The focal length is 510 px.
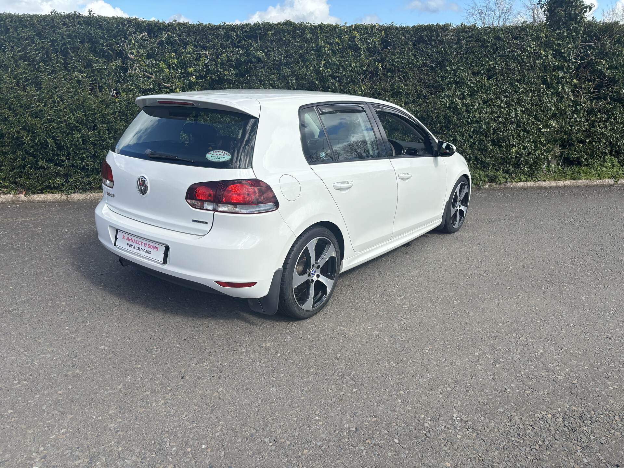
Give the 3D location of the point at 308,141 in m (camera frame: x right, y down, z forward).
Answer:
(-0.03, -0.71, 3.90)

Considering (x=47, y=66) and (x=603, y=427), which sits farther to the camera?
(x=47, y=66)

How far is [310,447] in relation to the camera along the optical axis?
8.50 feet

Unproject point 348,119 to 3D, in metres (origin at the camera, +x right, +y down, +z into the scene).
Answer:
(0.32, -1.00, 4.45)

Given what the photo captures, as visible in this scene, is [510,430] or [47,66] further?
[47,66]

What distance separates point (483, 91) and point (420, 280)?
587cm

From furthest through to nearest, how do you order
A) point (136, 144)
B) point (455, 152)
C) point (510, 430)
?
point (455, 152) > point (136, 144) > point (510, 430)

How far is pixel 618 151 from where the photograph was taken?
35.2 feet

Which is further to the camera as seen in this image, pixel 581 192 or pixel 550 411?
pixel 581 192

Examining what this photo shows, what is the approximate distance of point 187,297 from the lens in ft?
14.1

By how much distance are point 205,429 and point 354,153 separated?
2.59 meters

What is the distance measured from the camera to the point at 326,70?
29.1ft

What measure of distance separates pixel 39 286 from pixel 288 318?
2.27m

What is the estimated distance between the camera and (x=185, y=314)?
4004 mm

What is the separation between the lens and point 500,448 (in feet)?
8.55

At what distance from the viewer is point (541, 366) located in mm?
3396

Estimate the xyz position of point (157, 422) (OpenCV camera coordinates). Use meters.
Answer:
(-0.83, 1.01, 2.73)

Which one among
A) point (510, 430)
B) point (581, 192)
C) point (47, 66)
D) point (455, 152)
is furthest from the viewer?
point (581, 192)

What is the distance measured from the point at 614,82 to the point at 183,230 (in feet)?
33.3

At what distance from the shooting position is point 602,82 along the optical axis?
33.8 ft

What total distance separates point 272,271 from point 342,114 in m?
1.63

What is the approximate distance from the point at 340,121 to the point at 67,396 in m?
2.88

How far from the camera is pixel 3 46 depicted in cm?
786
